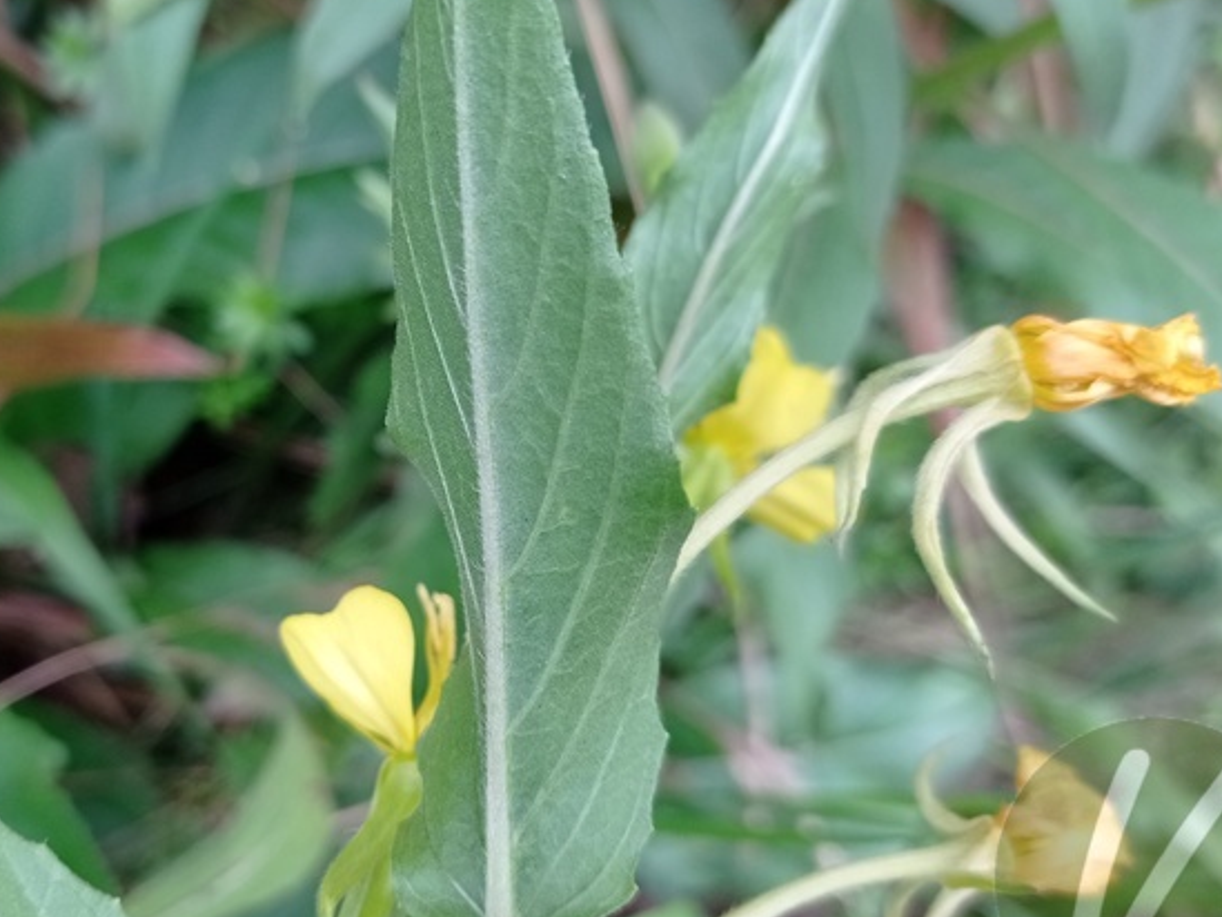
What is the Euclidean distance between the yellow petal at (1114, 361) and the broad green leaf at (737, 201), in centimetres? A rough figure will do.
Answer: 5 centimetres.
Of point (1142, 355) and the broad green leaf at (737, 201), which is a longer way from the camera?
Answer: The broad green leaf at (737, 201).
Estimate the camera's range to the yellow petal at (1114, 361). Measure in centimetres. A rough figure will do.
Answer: 17 centimetres.
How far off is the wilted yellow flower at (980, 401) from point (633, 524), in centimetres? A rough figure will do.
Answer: 4 centimetres.
